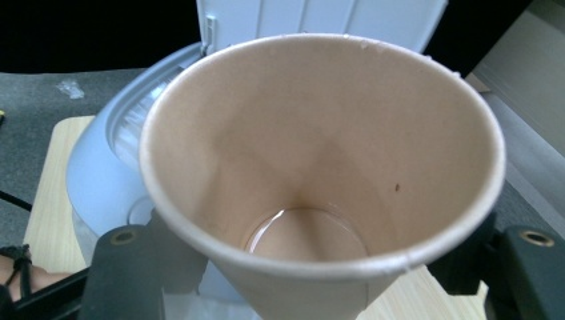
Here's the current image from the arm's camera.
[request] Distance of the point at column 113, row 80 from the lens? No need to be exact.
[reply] about 60 inches
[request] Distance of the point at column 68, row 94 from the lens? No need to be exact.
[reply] about 56 inches
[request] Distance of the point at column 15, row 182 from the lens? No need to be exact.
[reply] about 45 inches
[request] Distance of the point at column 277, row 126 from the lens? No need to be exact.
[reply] about 5 inches
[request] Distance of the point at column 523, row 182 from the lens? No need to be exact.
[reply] about 53 inches
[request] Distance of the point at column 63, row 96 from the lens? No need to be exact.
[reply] about 56 inches
